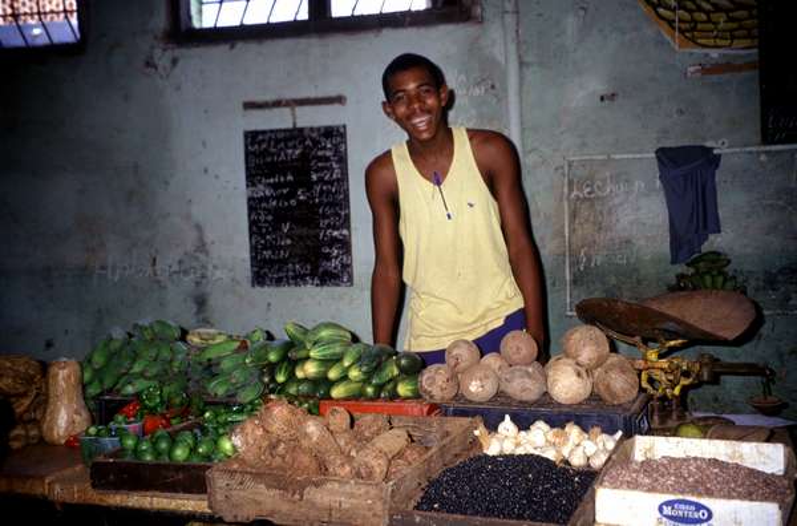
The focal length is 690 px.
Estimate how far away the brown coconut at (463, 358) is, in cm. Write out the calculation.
Opposite edges: (446, 363), (477, 346)
Physical size ≈ 16.5 cm
Size in the image = √((477 − 446)² + (363 − 346)²) = 35 px
Distance from the camera = focal length × physical size / size in the image = 690 × 16.5 / 35 = 325.3 cm
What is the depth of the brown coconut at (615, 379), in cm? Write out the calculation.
Opposite edges: (615, 353), (615, 405)
Physical size ≈ 21.5 cm
Size in the image = 405 − 353 = 52 px
Distance from the camera = focal length × physical size / size in the image = 690 × 21.5 / 52 = 285.3 cm
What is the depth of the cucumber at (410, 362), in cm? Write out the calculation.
Opposite edges: (397, 363), (423, 363)
Physical size ≈ 13.1 cm
Size in the image = 423 − 397 = 26 px
Distance from the camera = focal length × physical size / size in the image = 690 × 13.1 / 26 = 347.7 cm
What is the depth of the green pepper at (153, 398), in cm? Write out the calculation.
Opposite edges: (152, 384), (152, 413)
Physical size ≈ 14.5 cm
Size in the image = 413 − 384 = 29 px
Distance from the camera = focal length × physical size / size in the image = 690 × 14.5 / 29 = 345.0 cm
